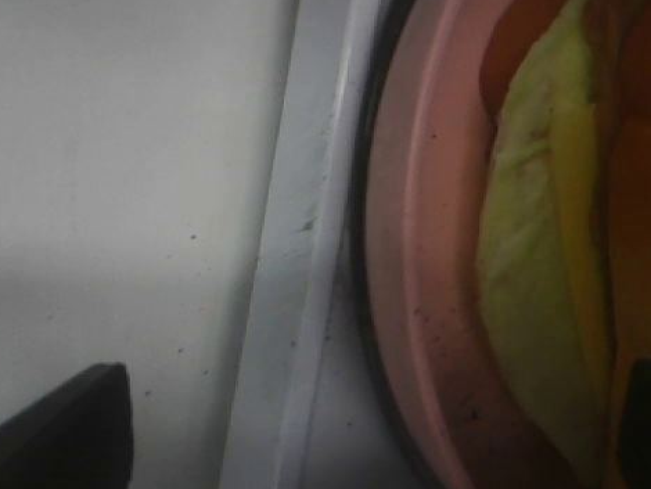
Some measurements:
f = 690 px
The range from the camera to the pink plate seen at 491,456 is 7.7 in.
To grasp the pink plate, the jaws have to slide right.
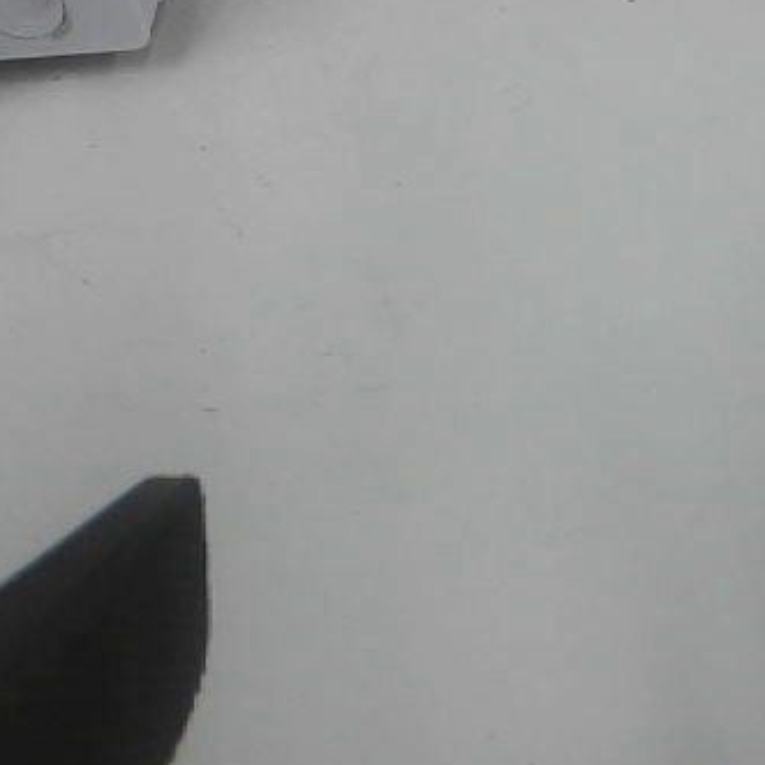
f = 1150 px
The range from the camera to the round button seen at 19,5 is 18.8 in.
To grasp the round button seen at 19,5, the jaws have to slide left.
